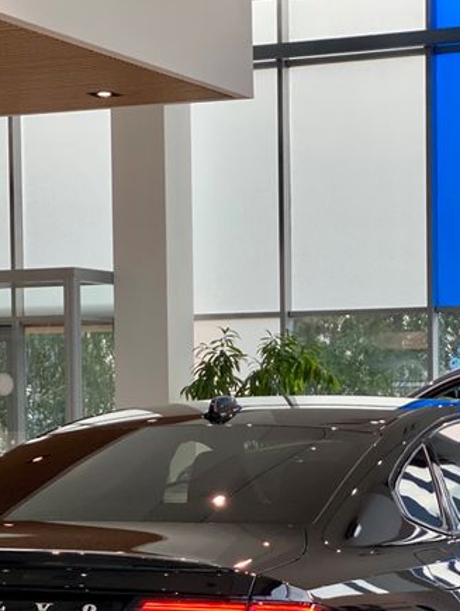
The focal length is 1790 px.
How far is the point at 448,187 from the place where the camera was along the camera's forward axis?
1664 centimetres

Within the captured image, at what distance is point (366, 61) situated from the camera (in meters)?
17.0

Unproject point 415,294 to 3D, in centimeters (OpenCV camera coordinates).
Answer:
(173, -10, 1671)

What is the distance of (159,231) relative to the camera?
12412mm

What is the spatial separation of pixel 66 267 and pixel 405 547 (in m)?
12.4

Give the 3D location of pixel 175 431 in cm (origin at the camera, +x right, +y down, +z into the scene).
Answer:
(-15, 35, 495)

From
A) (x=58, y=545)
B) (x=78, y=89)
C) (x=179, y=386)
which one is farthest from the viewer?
(x=179, y=386)

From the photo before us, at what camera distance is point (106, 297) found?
1681 centimetres

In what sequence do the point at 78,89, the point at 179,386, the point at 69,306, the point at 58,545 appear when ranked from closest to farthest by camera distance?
the point at 58,545
the point at 78,89
the point at 179,386
the point at 69,306

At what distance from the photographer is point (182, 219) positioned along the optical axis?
41.6 feet

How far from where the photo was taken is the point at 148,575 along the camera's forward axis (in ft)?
12.9

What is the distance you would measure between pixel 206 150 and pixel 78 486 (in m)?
13.0

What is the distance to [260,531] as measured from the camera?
4.22 meters

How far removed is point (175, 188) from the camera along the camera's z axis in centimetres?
1251

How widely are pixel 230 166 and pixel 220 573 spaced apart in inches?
539

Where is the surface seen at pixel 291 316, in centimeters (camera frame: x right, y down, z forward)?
(59, 11, 1710)

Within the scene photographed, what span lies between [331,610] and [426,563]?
20.1 inches

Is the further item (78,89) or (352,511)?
(78,89)

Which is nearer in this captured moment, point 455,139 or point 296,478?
point 296,478

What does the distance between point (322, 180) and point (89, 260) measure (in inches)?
92.1

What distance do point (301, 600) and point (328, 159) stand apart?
1336 centimetres

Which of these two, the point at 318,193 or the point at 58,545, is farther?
the point at 318,193

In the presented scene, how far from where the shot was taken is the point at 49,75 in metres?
8.48
